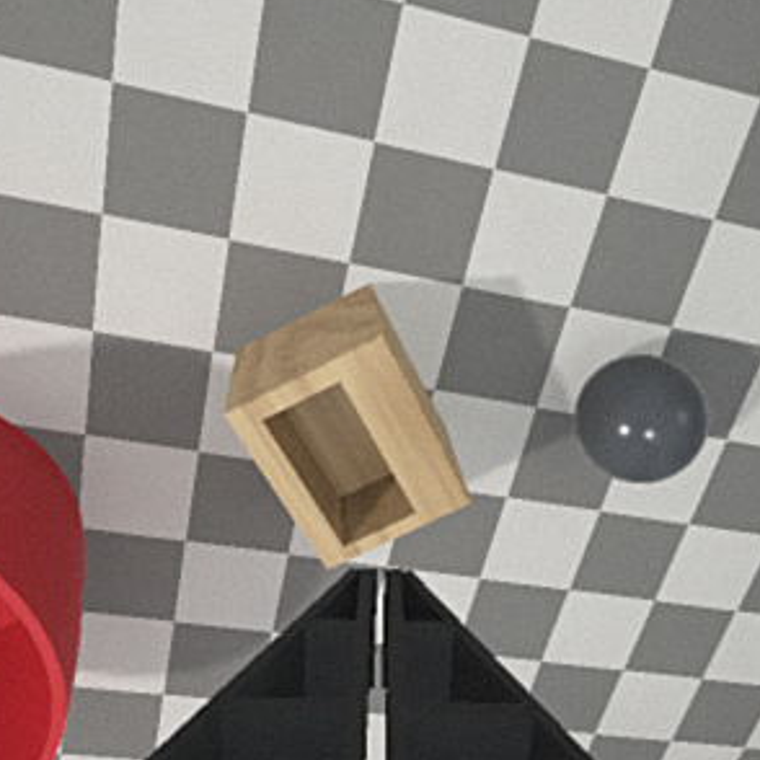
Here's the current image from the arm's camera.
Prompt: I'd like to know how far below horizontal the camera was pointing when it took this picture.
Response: ~66 degrees

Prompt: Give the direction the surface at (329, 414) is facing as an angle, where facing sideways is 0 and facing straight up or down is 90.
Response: ~90 degrees

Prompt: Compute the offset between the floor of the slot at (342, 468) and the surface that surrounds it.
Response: ~3 cm

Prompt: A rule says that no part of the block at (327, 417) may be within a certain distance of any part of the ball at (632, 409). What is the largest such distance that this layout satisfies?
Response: ~4 cm

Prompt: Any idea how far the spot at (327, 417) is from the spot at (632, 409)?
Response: ~9 cm

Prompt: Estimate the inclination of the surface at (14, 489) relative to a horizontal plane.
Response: ~79 degrees

